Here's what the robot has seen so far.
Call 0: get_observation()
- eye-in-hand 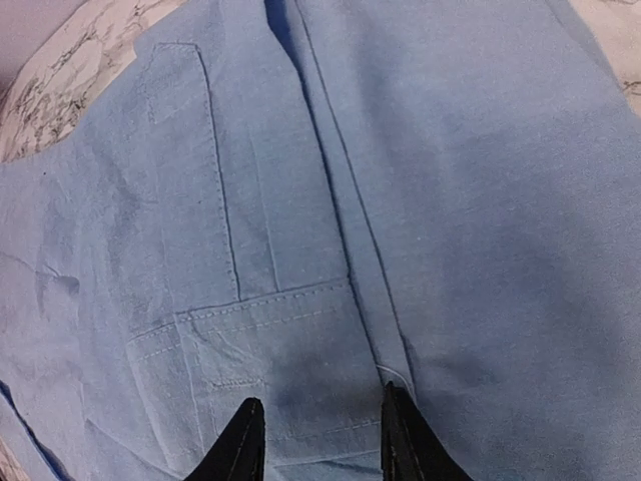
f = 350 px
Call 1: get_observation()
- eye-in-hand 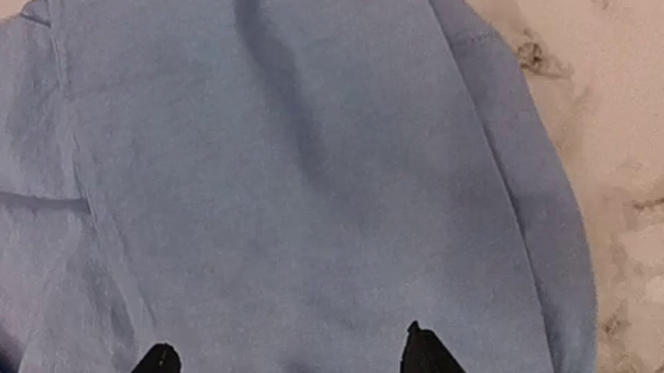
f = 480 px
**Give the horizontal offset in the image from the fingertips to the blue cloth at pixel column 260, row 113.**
0.6 cm left

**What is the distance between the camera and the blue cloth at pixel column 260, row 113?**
about 17.3 cm

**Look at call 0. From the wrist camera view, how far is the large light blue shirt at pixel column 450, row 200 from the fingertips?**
about 7.4 cm

